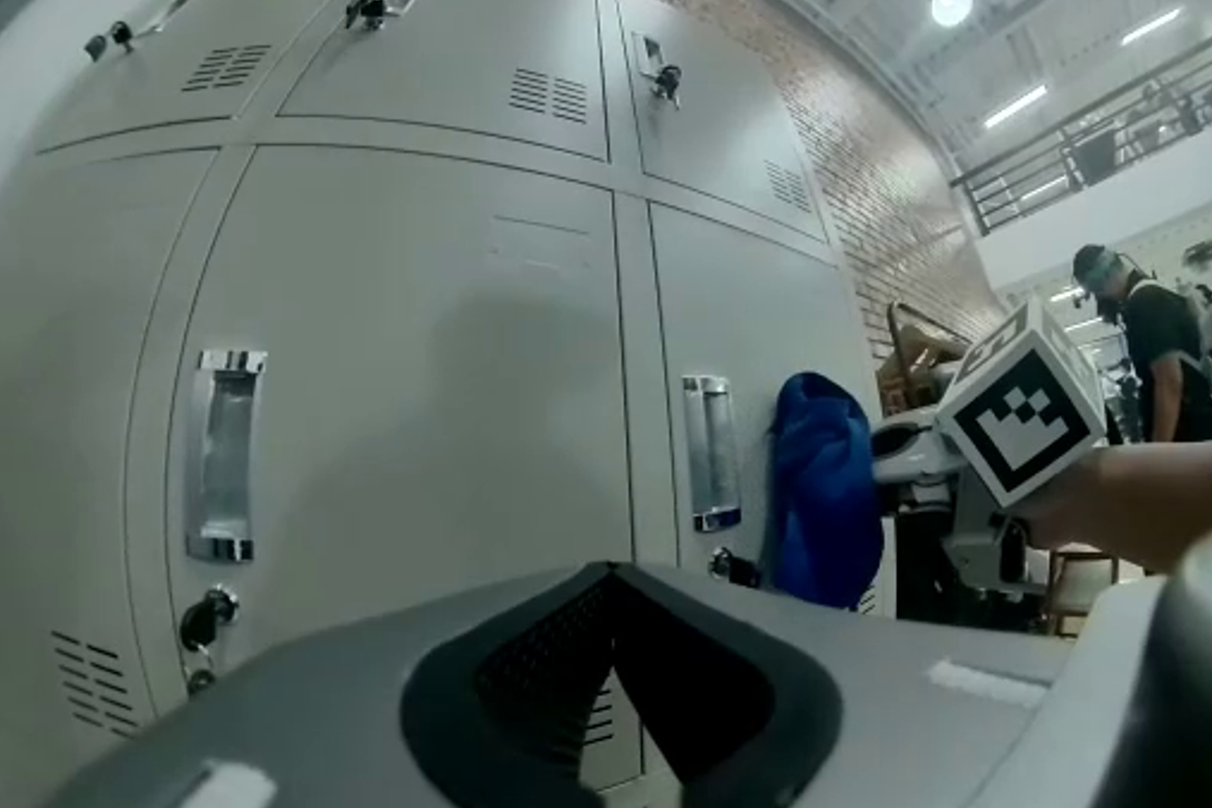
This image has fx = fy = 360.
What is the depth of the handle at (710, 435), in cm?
25.3
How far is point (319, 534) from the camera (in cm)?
14.0
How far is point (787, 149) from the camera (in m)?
0.412
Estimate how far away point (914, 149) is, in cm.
293.3
